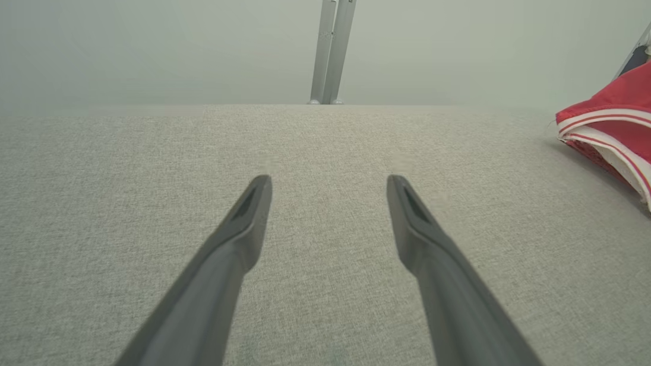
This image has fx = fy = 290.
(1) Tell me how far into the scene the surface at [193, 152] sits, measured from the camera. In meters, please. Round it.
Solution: approximately 0.27 meters
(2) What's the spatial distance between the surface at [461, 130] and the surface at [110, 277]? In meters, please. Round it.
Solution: approximately 0.42 meters
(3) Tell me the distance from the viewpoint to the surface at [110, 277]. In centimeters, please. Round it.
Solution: approximately 17 centimeters
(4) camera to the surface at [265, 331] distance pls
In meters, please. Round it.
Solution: approximately 0.16 meters
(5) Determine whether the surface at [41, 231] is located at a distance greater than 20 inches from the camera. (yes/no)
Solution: no
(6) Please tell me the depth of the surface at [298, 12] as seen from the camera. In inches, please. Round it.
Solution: approximately 23 inches
